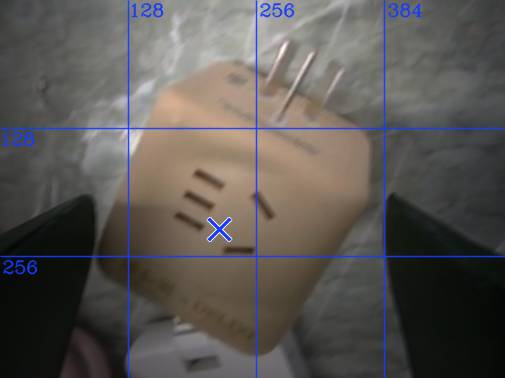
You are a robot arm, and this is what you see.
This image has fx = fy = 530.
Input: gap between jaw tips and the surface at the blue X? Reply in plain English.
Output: Measured from the fingertips, the surface at the blue X is 0.9 inches away.
